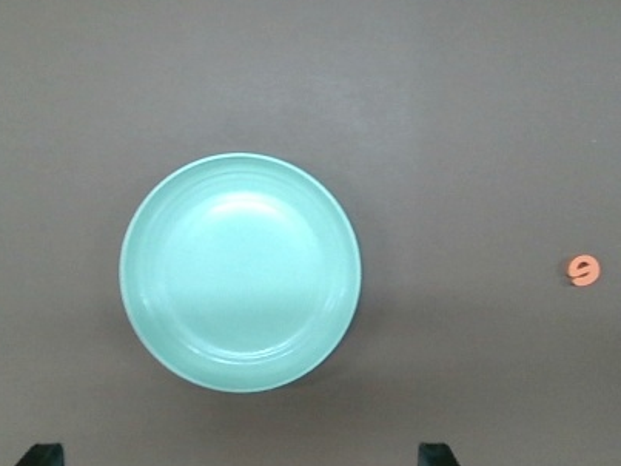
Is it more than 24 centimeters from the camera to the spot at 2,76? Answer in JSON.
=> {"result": true}
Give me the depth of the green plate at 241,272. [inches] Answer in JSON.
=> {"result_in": 20.1}
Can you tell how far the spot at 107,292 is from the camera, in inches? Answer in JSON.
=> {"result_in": 20.2}
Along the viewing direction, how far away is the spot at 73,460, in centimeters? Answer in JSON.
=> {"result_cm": 52.2}
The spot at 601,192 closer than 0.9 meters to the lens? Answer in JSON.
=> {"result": true}
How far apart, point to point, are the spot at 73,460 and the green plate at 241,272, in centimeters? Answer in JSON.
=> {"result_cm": 22.8}
